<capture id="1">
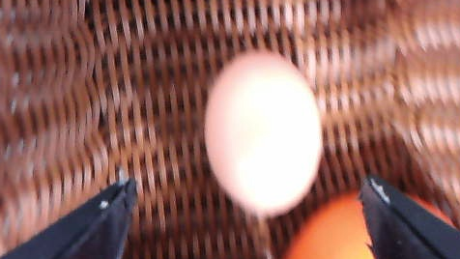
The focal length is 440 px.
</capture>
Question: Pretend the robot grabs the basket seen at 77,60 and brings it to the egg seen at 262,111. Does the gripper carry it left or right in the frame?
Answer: right

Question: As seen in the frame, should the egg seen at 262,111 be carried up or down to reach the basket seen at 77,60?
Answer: up

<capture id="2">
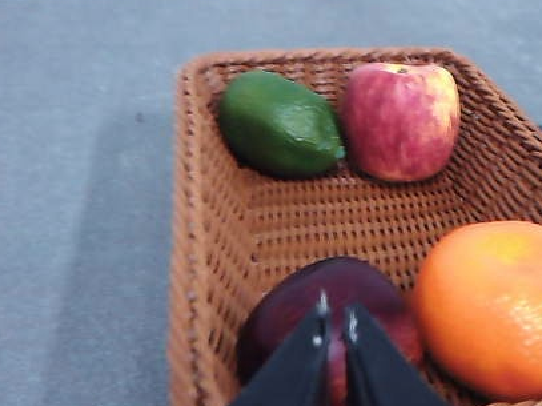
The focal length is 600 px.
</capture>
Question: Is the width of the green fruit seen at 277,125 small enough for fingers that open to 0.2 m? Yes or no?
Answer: yes

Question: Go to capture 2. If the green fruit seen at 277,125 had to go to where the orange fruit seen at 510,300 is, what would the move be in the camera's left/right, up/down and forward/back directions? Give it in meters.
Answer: 0.098 to the right, then 0.074 down, then 0.126 back

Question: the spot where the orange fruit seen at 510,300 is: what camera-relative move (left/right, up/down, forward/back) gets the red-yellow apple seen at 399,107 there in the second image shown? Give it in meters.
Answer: 0.030 to the right, then 0.084 down, then 0.115 back

